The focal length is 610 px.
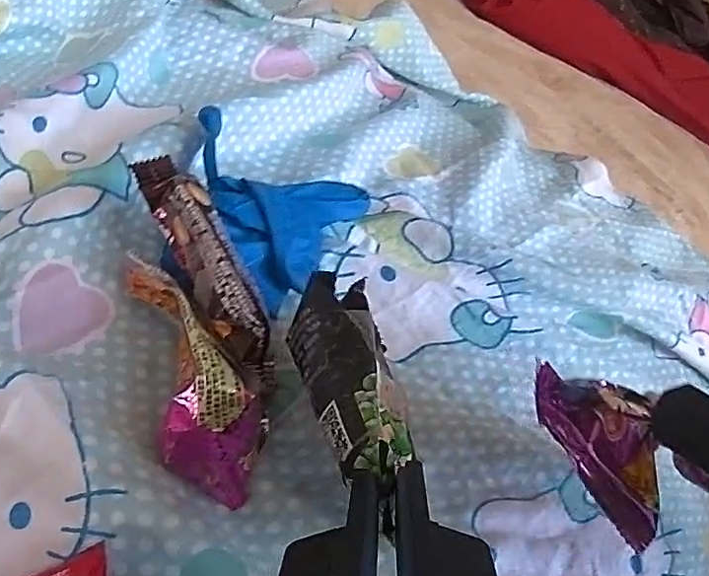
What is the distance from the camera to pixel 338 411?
0.432 feet

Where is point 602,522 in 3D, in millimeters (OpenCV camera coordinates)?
(90, 83, 195)

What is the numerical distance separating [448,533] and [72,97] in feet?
0.727

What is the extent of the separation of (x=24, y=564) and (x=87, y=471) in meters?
0.029

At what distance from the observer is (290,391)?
0.620 feet

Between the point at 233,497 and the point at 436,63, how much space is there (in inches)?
13.55

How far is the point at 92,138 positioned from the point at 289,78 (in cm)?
12.0

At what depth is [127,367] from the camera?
173 millimetres

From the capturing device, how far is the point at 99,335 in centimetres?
17.5

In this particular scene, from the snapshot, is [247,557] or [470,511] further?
[470,511]

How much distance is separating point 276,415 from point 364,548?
3.64 inches

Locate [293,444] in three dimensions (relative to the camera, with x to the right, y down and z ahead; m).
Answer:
(-0.018, 0.046, 0.176)

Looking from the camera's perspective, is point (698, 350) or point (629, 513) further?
point (698, 350)

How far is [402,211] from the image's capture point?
0.282m

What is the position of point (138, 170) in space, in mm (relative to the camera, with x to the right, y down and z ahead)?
(-67, -38, 179)

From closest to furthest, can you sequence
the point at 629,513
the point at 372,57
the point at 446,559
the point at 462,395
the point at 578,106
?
the point at 446,559
the point at 629,513
the point at 462,395
the point at 372,57
the point at 578,106

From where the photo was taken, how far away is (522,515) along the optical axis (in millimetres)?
186

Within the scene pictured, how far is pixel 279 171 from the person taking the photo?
266 mm

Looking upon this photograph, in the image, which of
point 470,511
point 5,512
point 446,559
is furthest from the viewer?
point 470,511

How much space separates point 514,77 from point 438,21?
0.368 feet

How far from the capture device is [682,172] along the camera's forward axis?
1.866ft

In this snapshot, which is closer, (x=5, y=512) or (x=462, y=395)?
(x=5, y=512)

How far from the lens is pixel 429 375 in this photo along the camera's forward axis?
220mm
